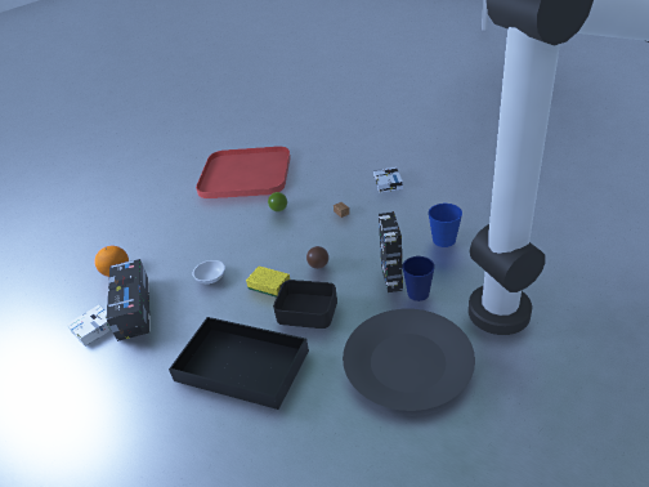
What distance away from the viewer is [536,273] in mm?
1075

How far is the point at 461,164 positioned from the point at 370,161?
288mm

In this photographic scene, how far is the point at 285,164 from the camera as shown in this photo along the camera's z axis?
1812 millimetres

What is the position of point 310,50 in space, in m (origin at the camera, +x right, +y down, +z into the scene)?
(-0.064, -0.922, 2.657)

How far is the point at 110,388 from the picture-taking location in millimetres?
1150

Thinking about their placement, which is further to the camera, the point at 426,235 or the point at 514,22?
the point at 426,235

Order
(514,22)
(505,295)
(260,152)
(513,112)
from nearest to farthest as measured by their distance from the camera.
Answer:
(514,22) → (513,112) → (505,295) → (260,152)

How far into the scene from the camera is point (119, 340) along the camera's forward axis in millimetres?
1256

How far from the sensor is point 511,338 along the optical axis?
1.137m

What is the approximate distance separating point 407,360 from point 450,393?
123mm

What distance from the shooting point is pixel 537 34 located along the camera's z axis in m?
0.765

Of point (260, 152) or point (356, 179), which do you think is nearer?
point (356, 179)

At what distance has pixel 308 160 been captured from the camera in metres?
1.823

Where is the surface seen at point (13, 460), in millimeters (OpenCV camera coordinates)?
(-586, 409, 1038)

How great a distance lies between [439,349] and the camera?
3.704 feet

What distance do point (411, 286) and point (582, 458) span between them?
0.477 meters

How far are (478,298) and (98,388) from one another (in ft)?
2.728
